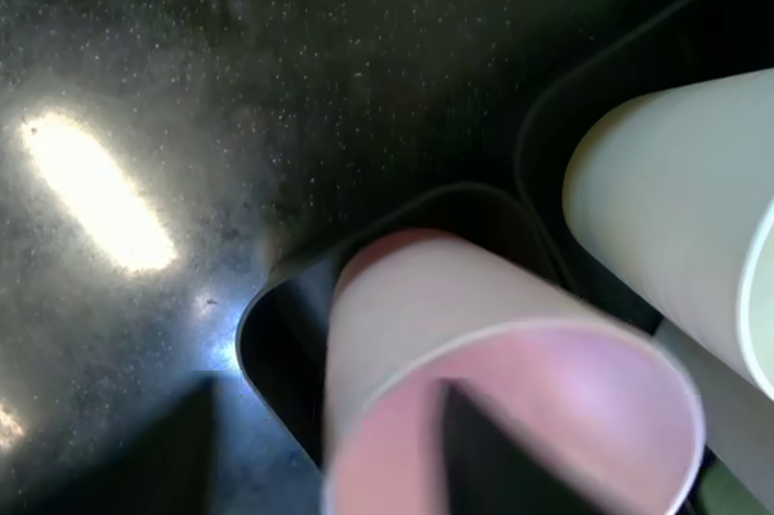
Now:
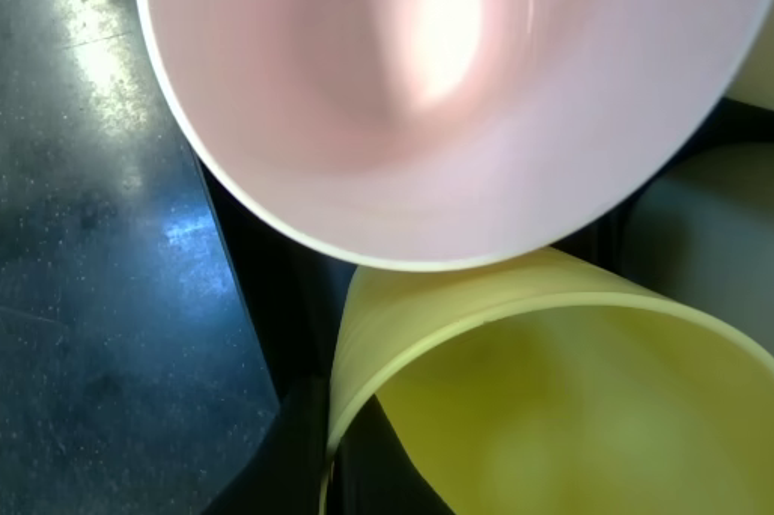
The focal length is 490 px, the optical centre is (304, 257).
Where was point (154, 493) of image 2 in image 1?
out of view
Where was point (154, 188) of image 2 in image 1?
[275, 464]
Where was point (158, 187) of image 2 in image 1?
[278, 462]
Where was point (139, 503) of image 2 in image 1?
out of view
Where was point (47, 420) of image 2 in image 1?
out of view
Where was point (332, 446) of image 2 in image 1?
on the gripper
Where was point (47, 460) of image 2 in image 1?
out of view
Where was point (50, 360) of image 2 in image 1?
out of view
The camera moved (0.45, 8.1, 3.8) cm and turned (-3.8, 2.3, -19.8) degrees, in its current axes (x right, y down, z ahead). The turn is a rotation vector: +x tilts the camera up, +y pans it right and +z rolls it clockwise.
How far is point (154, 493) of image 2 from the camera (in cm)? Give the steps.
Same point in image 1: out of view, so can't triangulate
Depth by eye ≈ 19.8 cm
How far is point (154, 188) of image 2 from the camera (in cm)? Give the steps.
Same point in image 1: (275, 464)
Lens distortion: small
Corrected for the turn = (275, 464) rotated by (3.8, -2.3, 19.8) degrees = (195, 404)
Disparity in y = 404 - 188 = 216 px
Pixels from centre = 404 - 257 = 147 px
Depth = (focal length * move down - pixels from centre * move ahead) / disparity = (490 * 8.1 - 147 * 3.8) / 216 = (3969 - 558.6) / 216 = 3410.4 / 216 = 15.8 cm
